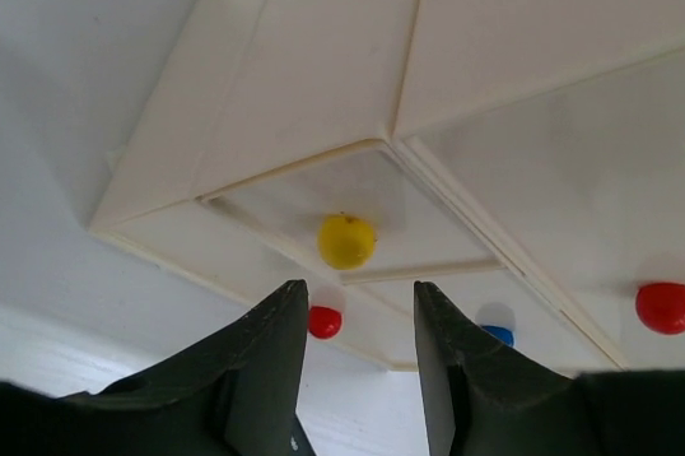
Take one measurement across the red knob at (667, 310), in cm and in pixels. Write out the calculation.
True size ≈ 1.7 cm
Opposite edges: (667, 283), (667, 334)
Size in pixels = 334 - 283 = 51 px
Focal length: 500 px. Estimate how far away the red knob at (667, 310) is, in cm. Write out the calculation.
Depth = focal length × true size / size in pixels = 500 × 1.7 / 51 = 16.7 cm
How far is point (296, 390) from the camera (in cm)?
13.0
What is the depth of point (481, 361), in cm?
8.4
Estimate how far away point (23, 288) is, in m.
0.191
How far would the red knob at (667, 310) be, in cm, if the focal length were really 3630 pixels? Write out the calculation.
Depth = focal length × true size / size in pixels = 3630 × 1.7 / 51 = 121.0 cm
